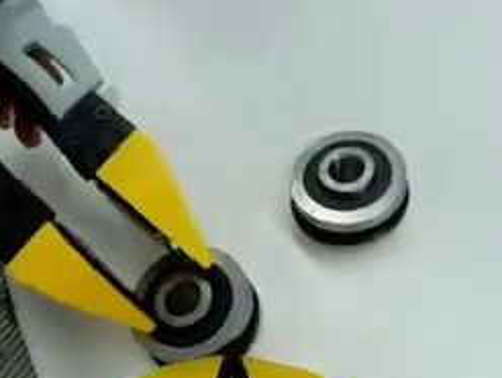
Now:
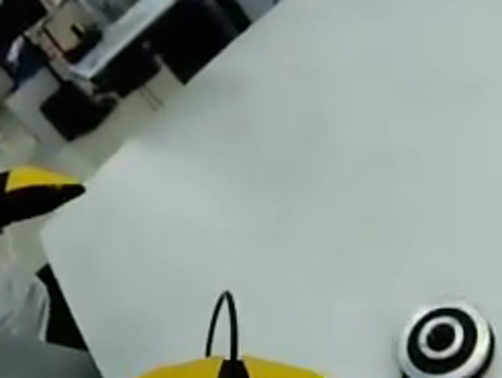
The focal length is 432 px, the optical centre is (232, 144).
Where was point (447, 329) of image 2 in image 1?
[357, 163]
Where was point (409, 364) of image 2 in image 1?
[301, 192]
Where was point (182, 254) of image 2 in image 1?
[103, 54]
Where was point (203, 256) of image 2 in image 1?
[122, 57]
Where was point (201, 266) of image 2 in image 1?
[116, 66]
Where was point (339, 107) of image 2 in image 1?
out of view
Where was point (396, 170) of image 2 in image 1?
[346, 17]
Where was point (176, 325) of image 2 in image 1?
hidden
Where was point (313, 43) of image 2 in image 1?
out of view
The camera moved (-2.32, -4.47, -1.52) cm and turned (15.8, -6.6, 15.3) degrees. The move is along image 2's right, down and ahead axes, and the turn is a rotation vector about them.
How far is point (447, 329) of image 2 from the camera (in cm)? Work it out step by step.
Match in image 1: (357, 163)
Lens distortion: too large to triangulate
Estimated depth ≈ 15.1 cm
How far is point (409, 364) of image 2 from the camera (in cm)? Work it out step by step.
Match in image 1: (301, 192)
Lens distortion: too large to triangulate
Estimated depth ≈ 15.1 cm
